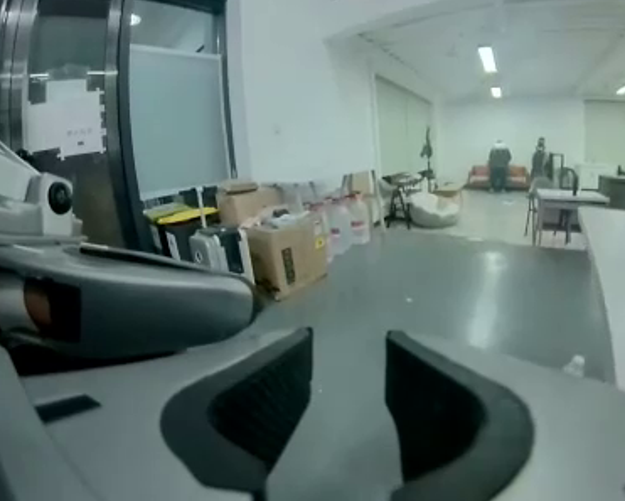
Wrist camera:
Prompt: Tell me if the spot at (x=411, y=17) is nearer to the camera than 1 m. Write 1 for yes and 0 for no.
Response: 0

Prompt: what depth is the spot at (x=496, y=341) at
Response: 1.03 m

Prompt: How much depth separates the spot at (x=373, y=9) from the spot at (x=334, y=71)?
Response: 0.84 m

Prompt: I need to know if the spot at (x=389, y=204) is closer than 2 m to the camera. Write 1 for yes and 0 for no.
Response: 0

Prompt: Tell me the distance from the camera to the spot at (x=295, y=123).
Response: 2.50 m

Prompt: So is the spot at (x=480, y=338) further from the camera than 0.6 m, would you say? Write 1 for yes and 0 for no.
Response: 1

Prompt: How far off is the spot at (x=496, y=341) from the spot at (x=411, y=17)?
Response: 3.02 m

